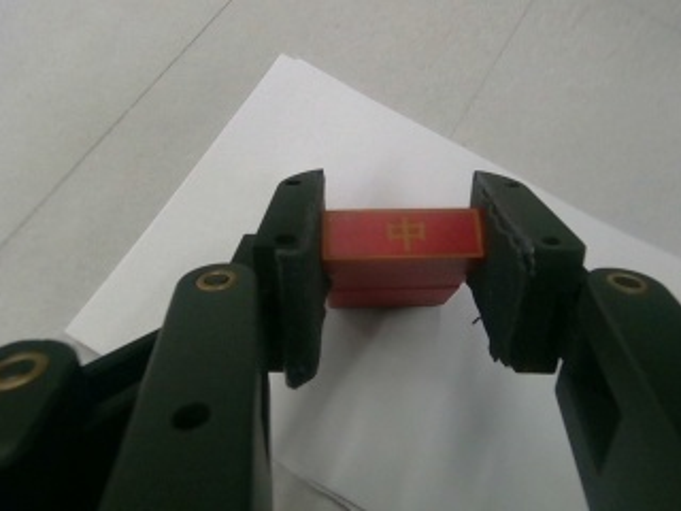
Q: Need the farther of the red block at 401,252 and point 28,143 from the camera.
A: point 28,143
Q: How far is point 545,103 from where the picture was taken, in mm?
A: 157
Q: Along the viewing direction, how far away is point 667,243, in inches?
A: 5.6
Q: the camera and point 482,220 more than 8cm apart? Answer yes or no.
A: Yes.
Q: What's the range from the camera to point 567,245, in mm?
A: 79
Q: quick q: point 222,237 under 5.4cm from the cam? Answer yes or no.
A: No.
